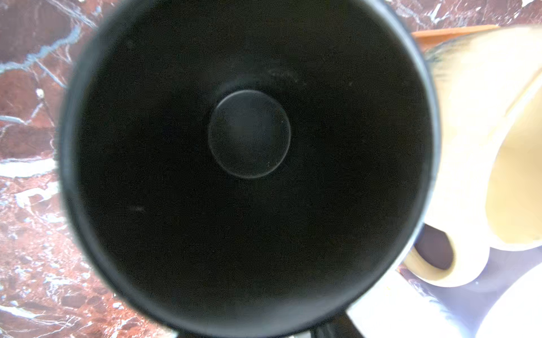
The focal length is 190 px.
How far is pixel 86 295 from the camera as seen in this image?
16.1 centimetres

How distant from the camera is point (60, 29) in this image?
11.0 centimetres

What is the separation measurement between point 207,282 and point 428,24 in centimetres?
21.1

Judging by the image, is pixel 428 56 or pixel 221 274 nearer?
pixel 221 274

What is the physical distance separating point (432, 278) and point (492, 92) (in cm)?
10.5

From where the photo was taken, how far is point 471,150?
0.235 feet

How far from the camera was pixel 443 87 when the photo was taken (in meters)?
0.083

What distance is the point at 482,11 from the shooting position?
14.7 centimetres

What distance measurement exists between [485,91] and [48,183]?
0.245m

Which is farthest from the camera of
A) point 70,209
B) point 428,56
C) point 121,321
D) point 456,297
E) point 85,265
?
point 121,321

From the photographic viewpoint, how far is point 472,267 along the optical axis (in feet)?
0.349

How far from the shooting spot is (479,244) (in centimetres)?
10.2

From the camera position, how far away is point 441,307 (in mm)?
130

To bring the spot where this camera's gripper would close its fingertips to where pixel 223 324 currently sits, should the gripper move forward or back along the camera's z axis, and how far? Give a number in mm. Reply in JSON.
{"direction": "back", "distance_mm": 46}

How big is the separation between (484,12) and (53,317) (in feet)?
1.379

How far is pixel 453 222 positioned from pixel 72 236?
0.802ft

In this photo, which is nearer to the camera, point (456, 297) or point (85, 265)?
point (456, 297)

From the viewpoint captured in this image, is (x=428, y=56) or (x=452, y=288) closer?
(x=428, y=56)

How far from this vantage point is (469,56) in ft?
0.265

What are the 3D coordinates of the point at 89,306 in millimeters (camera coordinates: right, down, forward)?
(-156, 112, 164)

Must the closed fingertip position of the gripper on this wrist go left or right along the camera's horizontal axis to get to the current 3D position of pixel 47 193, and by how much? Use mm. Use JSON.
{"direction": "left", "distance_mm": 156}

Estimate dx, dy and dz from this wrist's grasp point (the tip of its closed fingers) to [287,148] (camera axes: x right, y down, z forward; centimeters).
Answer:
(1.3, -6.4, 3.9)

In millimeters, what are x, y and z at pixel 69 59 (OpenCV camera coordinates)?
(-121, -61, 115)

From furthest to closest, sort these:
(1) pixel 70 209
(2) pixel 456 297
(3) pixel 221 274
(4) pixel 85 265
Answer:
1. (4) pixel 85 265
2. (2) pixel 456 297
3. (3) pixel 221 274
4. (1) pixel 70 209

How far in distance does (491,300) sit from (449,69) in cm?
12.1

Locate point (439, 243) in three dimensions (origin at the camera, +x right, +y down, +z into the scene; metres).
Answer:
(0.107, 0.044, 0.119)

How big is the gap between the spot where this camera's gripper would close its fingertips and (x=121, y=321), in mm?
177
